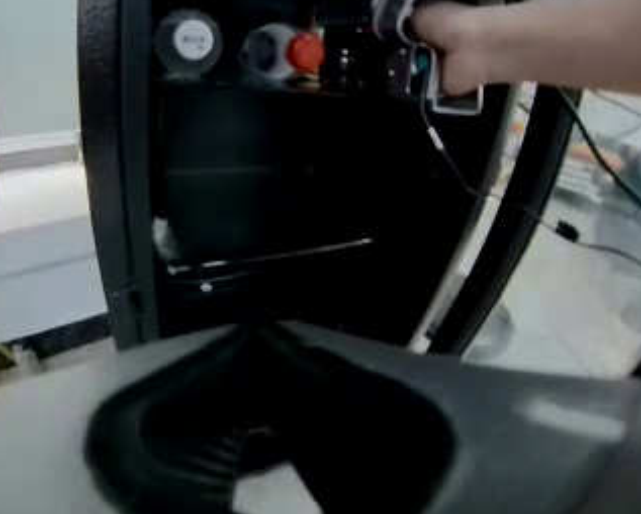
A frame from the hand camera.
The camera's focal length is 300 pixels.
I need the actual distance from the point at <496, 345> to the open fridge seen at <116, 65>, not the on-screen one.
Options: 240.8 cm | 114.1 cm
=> 114.1 cm
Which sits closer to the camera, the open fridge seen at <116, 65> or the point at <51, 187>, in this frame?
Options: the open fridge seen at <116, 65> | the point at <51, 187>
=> the open fridge seen at <116, 65>
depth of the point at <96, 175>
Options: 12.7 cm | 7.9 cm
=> 12.7 cm
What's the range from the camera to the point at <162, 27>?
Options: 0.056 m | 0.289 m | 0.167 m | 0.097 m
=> 0.167 m
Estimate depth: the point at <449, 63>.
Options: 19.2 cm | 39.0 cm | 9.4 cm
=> 19.2 cm
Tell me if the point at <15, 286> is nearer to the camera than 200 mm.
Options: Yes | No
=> No
